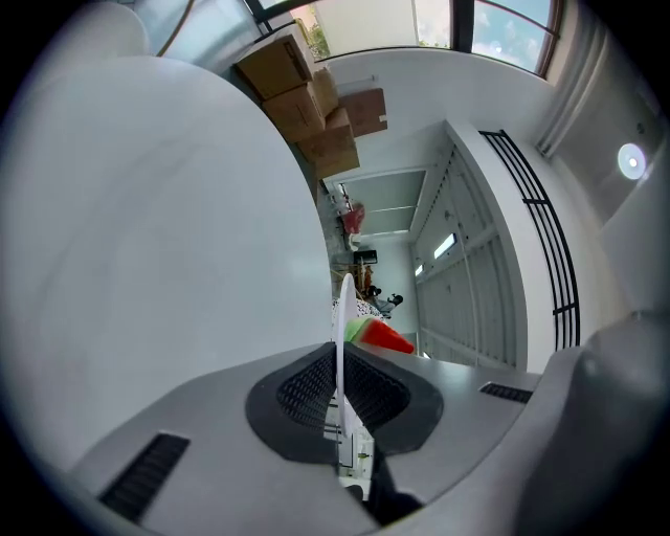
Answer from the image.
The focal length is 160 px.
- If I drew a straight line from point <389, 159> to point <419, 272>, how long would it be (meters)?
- About 3.587 m
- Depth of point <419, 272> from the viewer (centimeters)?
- About 486.5 cm
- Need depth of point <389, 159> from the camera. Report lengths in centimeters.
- About 269.8 cm
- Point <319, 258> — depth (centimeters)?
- About 36.4 cm
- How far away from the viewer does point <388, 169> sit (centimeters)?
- About 293.6 cm
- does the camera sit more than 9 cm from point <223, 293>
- Yes
